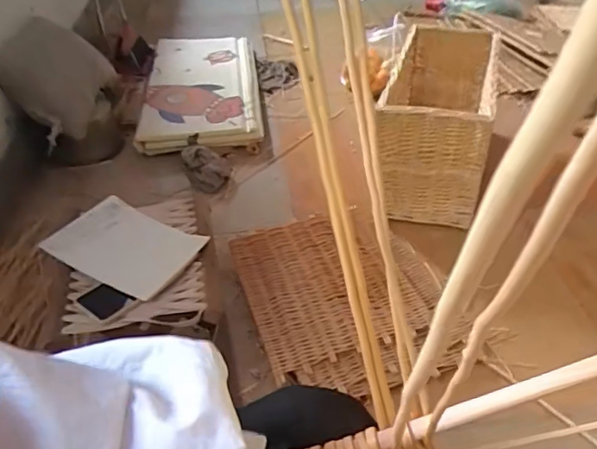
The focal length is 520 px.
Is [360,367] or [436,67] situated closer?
[360,367]

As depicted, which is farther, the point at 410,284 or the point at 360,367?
the point at 410,284

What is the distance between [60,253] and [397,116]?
727 millimetres

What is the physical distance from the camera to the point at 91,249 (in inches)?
32.90

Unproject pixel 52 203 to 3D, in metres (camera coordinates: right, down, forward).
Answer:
(-0.589, -0.051, 1.255)

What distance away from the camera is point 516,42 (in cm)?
178.2

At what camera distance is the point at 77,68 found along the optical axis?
1.365 meters

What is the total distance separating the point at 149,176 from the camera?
54.09 inches

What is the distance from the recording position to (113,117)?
1.410m

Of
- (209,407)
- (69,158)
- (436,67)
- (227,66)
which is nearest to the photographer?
(209,407)

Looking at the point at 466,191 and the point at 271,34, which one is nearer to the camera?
the point at 466,191

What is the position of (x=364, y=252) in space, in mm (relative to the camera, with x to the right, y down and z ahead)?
(145, 62, 1156)

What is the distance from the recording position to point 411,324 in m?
1.004

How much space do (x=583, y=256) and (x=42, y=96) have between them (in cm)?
130.9

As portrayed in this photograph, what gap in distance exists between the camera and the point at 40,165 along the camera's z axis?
131.2 cm

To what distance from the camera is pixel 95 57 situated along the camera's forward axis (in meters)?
1.455

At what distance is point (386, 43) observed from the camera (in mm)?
1704

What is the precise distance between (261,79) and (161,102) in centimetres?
40.6

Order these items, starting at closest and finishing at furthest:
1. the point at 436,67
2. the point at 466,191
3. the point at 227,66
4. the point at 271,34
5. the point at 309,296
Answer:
the point at 309,296 < the point at 466,191 < the point at 436,67 < the point at 227,66 < the point at 271,34

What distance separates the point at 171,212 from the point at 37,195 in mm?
512

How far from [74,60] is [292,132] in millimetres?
630

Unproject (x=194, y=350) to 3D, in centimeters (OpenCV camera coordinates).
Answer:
(-6.4, 7.7, 32.3)

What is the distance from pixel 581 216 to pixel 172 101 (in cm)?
111.3
